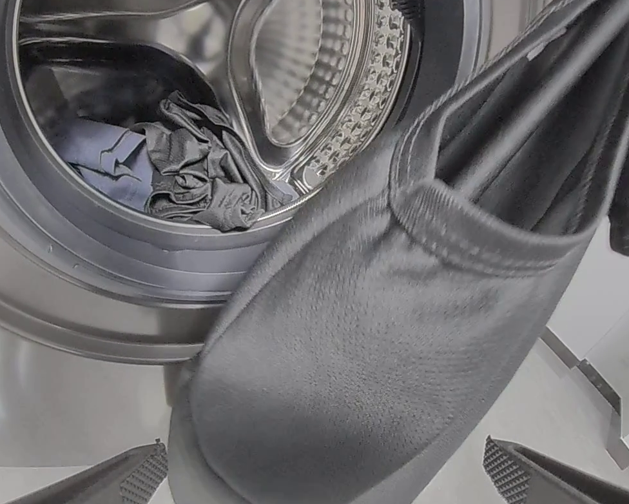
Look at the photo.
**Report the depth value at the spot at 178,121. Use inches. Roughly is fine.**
14 inches

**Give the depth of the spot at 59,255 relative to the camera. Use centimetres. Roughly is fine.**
17 centimetres

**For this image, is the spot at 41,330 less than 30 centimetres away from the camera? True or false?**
true

